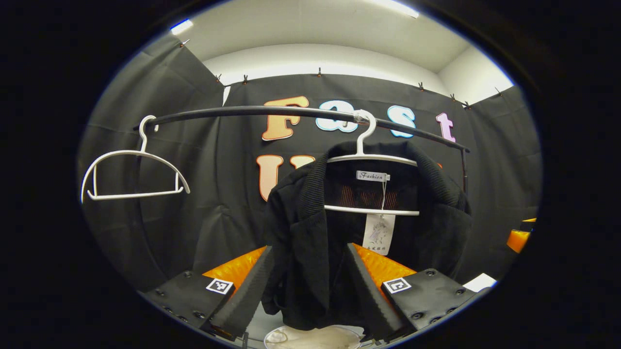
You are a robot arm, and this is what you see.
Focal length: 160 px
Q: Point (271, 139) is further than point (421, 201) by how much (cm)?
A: Approximately 65 centimetres.
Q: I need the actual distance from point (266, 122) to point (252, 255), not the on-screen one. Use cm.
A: Approximately 93 centimetres.
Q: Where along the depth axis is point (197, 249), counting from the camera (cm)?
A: Approximately 62 centimetres.
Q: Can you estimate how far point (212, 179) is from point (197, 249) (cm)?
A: Approximately 50 centimetres.
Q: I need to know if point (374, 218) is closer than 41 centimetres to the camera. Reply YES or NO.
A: YES.
